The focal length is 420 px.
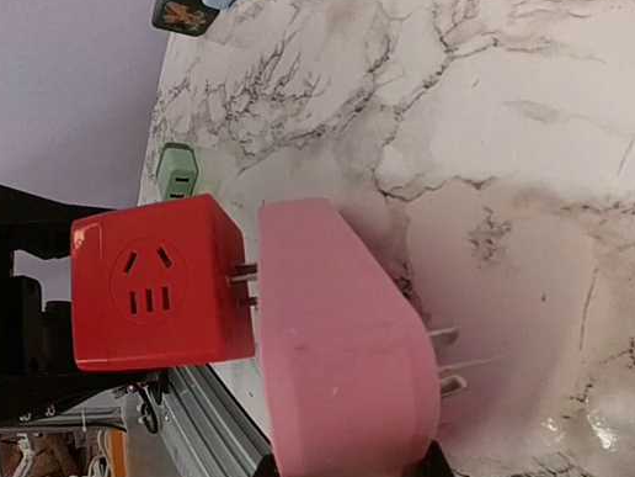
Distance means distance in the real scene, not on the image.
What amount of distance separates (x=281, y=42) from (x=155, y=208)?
15.9 centimetres

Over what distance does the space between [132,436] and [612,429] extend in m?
0.69

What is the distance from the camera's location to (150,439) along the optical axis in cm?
48.2

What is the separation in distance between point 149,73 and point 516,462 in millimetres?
698

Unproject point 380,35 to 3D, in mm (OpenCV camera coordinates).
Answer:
(27, -91, 173)

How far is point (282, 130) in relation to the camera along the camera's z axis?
0.787 feet

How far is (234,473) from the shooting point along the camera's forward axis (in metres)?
0.27

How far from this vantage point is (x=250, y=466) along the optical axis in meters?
0.25

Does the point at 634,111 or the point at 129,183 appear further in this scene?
the point at 129,183

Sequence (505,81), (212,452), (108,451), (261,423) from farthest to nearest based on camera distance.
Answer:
(108,451), (212,452), (261,423), (505,81)

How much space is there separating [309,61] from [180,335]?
0.16 metres

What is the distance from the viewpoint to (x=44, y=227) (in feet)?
0.51

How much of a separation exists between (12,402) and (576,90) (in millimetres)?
219

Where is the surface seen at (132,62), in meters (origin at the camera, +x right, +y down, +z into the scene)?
(-0.299, -0.284, 0.602)

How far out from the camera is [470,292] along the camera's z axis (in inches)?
5.10

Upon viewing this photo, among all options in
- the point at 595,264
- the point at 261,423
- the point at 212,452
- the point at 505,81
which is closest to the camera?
the point at 595,264

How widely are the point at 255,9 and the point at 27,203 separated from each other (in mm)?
229

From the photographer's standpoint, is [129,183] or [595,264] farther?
[129,183]

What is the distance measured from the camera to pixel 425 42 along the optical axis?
15.2cm

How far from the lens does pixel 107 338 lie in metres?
0.14

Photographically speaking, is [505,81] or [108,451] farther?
[108,451]

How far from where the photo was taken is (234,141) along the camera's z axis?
299 millimetres

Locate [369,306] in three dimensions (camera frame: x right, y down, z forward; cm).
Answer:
(1.0, 1.3, 8.1)
